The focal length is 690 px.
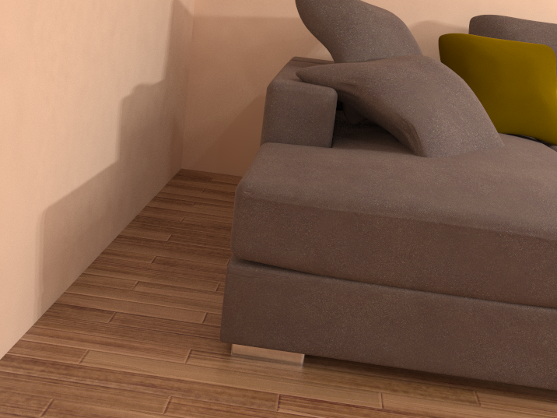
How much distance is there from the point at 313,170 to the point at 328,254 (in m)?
0.28

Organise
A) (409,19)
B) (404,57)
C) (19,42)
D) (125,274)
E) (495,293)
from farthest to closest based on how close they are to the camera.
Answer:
1. (409,19)
2. (404,57)
3. (125,274)
4. (495,293)
5. (19,42)

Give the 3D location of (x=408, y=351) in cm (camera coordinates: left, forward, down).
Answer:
(-38, 202, 41)

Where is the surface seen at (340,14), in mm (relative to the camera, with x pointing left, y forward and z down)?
(-268, 2951, -842)

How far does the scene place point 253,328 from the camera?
6.70 feet

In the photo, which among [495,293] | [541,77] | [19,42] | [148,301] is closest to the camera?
[19,42]

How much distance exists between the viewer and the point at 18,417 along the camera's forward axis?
1.71 m

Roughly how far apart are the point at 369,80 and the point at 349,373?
40.5 inches

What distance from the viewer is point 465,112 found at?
2.57 m

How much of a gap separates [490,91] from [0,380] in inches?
91.3

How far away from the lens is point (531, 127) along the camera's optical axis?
123 inches

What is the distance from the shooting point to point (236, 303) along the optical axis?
2.02 meters

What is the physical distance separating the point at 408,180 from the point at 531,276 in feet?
1.45

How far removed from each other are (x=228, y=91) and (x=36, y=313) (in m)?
2.09

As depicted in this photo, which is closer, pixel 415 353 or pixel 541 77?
pixel 415 353

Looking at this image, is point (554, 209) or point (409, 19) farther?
point (409, 19)

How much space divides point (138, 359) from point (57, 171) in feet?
2.08

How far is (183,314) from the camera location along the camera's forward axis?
7.63 feet

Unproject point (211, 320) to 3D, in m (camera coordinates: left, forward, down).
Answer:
(0.22, 2.31, 0.37)

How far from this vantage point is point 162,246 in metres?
2.89

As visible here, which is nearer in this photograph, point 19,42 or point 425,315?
point 19,42

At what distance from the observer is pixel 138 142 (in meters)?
3.06

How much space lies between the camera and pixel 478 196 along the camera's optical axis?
6.56 ft
